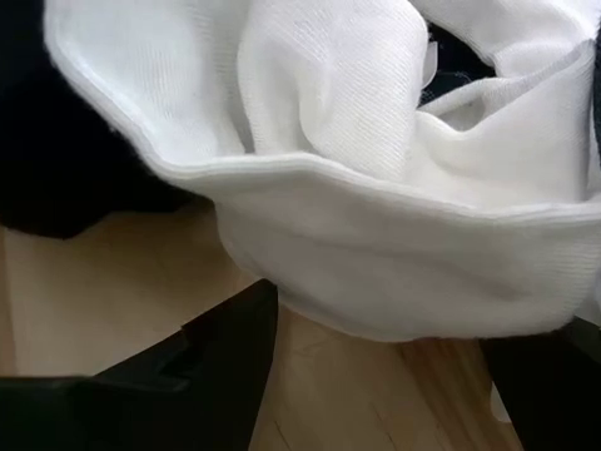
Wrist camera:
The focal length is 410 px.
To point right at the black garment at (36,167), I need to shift 7.5 cm left and 3.8 cm up.
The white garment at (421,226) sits 5.3 cm from the gripper's fingertips.
